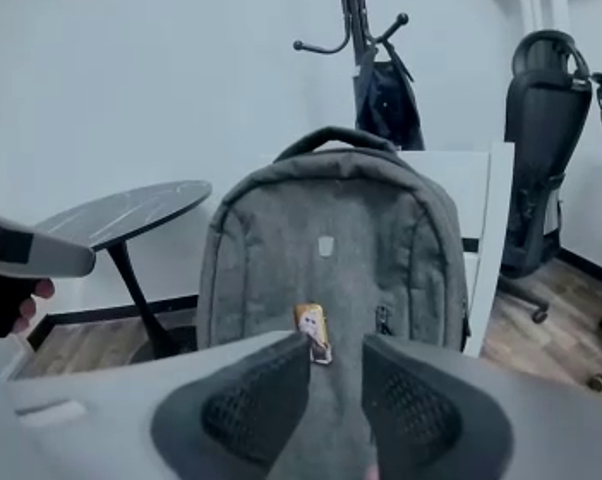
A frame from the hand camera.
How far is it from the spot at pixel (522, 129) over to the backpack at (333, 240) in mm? roughly 680 millimeters
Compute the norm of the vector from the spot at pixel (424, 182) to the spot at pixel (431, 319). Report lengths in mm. roughly 128 millimeters
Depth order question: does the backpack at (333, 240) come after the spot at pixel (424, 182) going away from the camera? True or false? true
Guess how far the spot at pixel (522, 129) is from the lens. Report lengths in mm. roughly 518 millimeters
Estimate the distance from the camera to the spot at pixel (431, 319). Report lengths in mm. roughly 219 millimeters
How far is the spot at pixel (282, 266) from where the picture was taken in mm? roughly 308 millimeters
